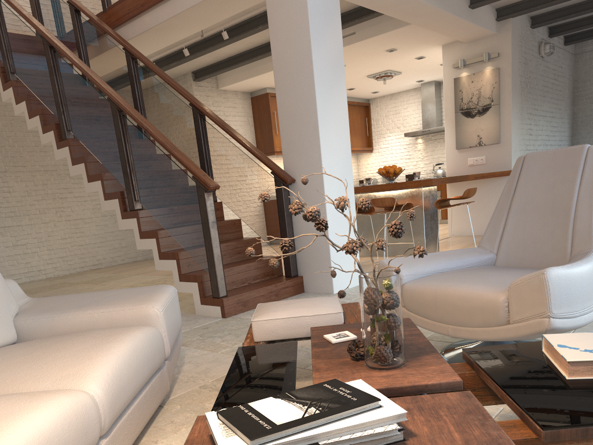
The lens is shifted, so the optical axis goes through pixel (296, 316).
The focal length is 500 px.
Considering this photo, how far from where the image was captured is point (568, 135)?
931cm

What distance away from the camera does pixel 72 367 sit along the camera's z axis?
67.7 inches

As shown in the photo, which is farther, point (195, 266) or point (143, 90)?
point (143, 90)

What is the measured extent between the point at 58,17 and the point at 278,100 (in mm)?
3803

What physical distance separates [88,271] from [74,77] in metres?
4.48

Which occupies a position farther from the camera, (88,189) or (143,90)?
(143,90)

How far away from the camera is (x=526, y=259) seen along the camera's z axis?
2.68 metres

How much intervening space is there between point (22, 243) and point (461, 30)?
23.4ft

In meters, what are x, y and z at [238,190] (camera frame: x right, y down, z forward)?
(-0.57, -1.24, 4.97)

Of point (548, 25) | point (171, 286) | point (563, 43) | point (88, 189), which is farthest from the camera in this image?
point (563, 43)

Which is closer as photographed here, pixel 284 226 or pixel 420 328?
pixel 420 328

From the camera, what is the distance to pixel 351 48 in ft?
23.4

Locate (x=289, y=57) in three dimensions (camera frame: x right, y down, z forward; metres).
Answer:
(-0.06, -2.19, 4.26)

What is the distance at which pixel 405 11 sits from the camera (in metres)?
5.61

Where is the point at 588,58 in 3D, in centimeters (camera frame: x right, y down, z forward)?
(525, -463, 908)

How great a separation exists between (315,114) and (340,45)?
707mm

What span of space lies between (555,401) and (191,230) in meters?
3.41

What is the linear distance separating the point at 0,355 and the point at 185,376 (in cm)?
100

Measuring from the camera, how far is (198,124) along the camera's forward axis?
505cm

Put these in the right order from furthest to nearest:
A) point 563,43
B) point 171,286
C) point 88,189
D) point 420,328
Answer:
point 563,43 → point 88,189 → point 420,328 → point 171,286

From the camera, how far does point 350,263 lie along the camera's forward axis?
474 centimetres

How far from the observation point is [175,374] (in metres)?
2.86

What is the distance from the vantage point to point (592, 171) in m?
2.44
